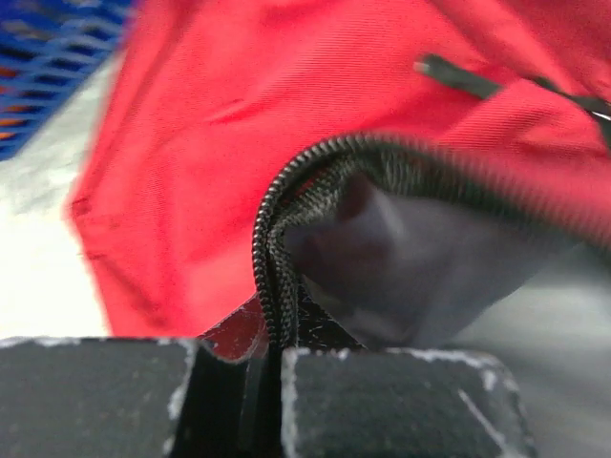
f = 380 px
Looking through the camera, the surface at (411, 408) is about 3.0 centimetres away.
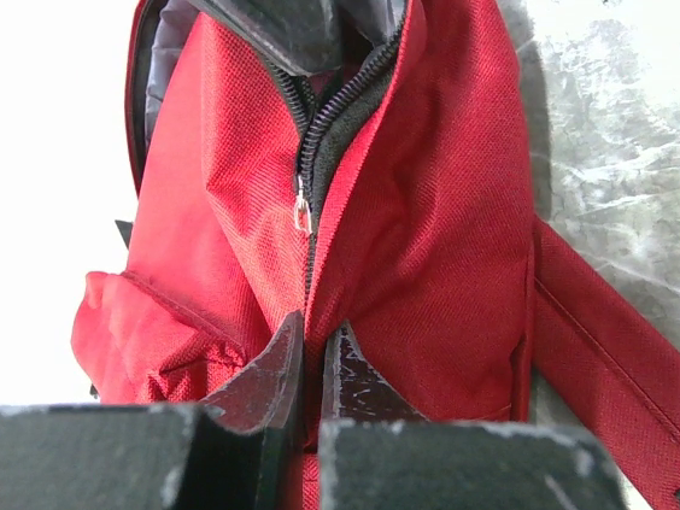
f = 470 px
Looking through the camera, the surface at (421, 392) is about 15.6 centimetres away.
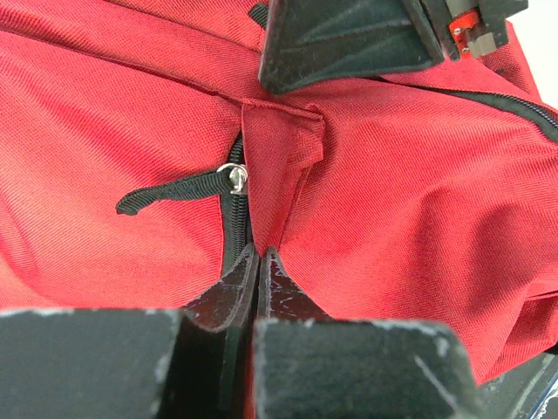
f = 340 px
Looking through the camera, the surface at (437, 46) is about 11.3 centimetres away.
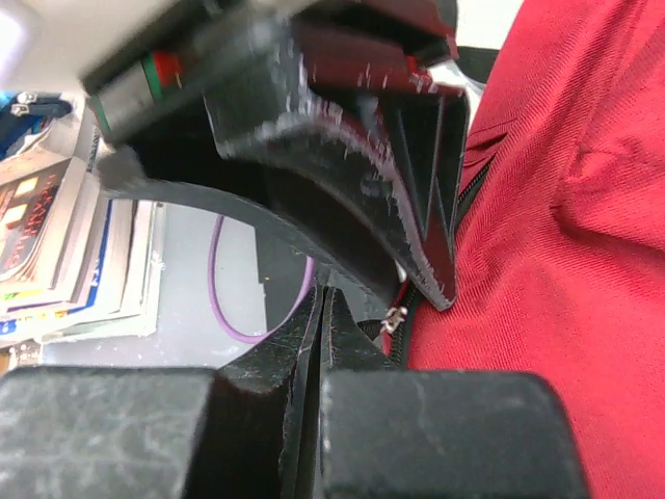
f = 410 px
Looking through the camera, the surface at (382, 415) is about 3.1 centimetres away.
